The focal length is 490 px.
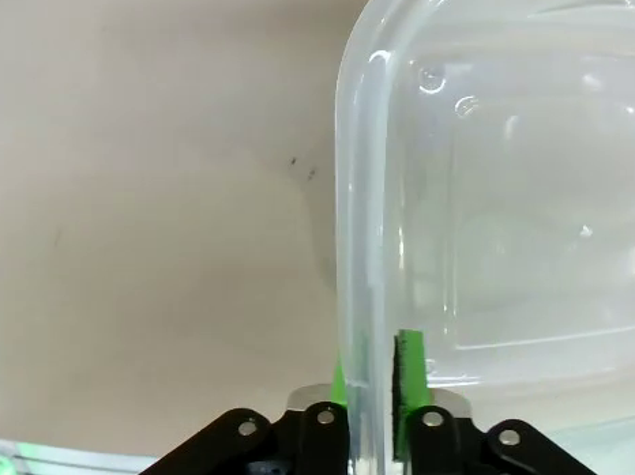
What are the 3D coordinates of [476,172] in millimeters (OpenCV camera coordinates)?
(59, -25, 178)

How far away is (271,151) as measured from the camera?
18.0cm

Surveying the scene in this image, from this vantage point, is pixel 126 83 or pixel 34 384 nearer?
pixel 126 83

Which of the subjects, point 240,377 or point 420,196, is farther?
point 240,377

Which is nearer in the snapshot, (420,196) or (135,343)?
(420,196)

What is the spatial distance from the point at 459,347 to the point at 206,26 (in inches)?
6.58

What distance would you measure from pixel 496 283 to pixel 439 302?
26mm

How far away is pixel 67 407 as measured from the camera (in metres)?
0.232

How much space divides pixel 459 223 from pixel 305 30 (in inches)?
3.65

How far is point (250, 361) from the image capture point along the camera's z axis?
21.9 cm

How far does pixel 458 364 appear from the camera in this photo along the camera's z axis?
0.211m

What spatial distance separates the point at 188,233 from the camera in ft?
0.634

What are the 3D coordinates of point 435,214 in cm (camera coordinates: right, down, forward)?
(4.5, -0.9, 18.4)

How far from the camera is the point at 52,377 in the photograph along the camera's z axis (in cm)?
22.4

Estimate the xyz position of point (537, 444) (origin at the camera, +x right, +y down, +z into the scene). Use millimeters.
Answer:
(47, 45, 94)

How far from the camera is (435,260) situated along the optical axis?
0.191 m

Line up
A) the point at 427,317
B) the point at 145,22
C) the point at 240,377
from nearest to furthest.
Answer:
1. the point at 145,22
2. the point at 427,317
3. the point at 240,377

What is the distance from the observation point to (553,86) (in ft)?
0.542

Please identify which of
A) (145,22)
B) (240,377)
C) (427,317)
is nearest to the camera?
(145,22)

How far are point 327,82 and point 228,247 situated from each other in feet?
0.247

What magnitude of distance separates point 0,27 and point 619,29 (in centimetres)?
24.4

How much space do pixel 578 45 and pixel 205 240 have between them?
16.5cm

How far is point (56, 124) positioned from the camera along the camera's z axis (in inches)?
6.84
